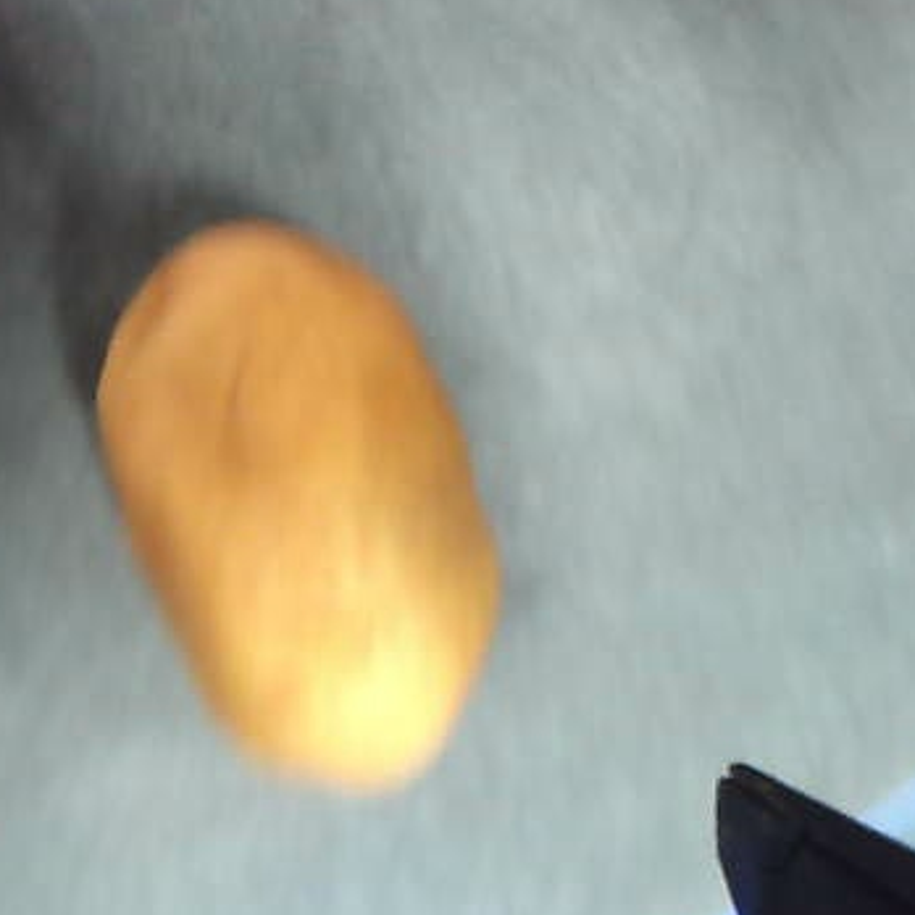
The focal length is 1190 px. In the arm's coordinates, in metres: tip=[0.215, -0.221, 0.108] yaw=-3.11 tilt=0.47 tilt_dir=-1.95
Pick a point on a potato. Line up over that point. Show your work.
Potato: pixel (295, 503)
Where the gripper would land: (218, 745)
Error right in the image ≈ 0.005 m
Error up in the image ≈ 0.040 m
Image right, in the arm's axes = (cos(yaw), sin(yaw)) = (cos(-3.11), sin(-3.11)) = (-1.000, -0.032)
Image up, in the arm's axes = (-sin(yaw), cos(yaw)) = (0.032, -1.000)
Move = error right × image right + error up × image up = 0.005 × (-1.000, -0.032) + 0.040 × (0.032, -1.000) = (-0.004, -0.040) m
Goal = tip + move = (0.215, -0.221) + (-0.004, -0.040) = (0.211, -0.261) m
Distance to move = √((-0.004)² + (-0.040)²) = 0.040 m
Lined up before the move (within 0.02 m)? 0.040 ≥ 0.02, so no
